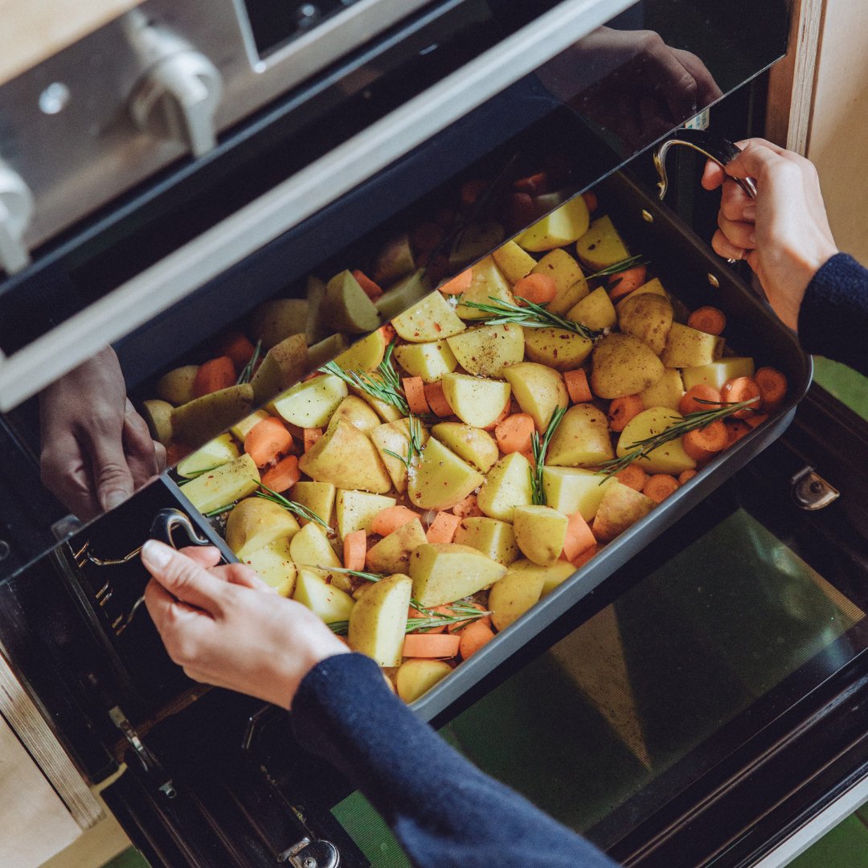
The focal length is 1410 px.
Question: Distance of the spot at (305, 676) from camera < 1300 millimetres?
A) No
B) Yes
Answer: B) Yes

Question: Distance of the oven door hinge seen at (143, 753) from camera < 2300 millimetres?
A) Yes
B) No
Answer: A) Yes

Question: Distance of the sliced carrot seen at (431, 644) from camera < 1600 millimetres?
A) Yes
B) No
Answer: A) Yes

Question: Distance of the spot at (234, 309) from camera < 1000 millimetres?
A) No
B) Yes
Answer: B) Yes

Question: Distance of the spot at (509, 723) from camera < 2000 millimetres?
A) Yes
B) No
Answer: A) Yes

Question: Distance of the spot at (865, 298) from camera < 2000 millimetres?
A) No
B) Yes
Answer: B) Yes

